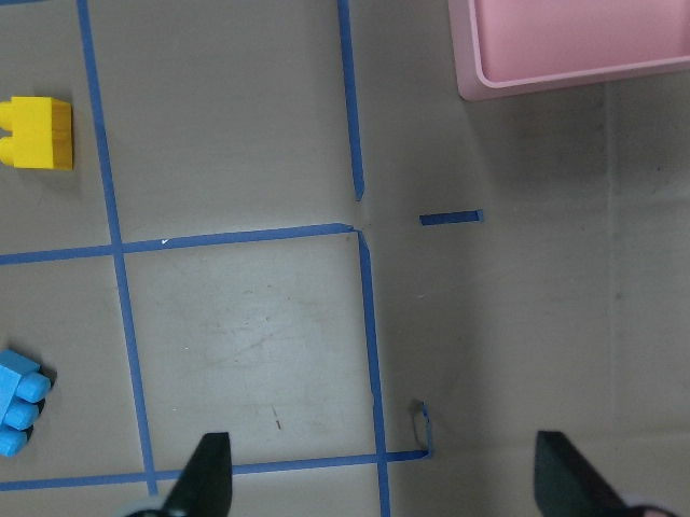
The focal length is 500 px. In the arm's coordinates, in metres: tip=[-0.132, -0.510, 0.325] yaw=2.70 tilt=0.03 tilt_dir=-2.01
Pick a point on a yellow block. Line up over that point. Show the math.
Yellow block: pixel (39, 121)
Going straight down, the gripper lands at: (363, 291)
Gap right in the image: about -0.286 m
Gap up in the image: about 0.166 m
Image right, in the arm's axes = (cos(yaw), sin(yaw)) = (cos(2.70), sin(2.70)) = (-0.904, 0.427)
Image up, in the arm's axes = (-sin(yaw), cos(yaw)) = (-0.427, -0.904)
Move = gap right * image right + gap up * image up = -0.286 * (-0.904, 0.427) + 0.166 * (-0.427, -0.904) = (0.188, -0.272) m
Goal = tip + move = (-0.132, -0.510) + (0.188, -0.272) = (0.056, -0.782) m
Distance to move = sqrt(0.188^2 + (-0.272)^2) = 0.331 m
Lined up already (within 0.02 m)? 0.331 >= 0.02, so no
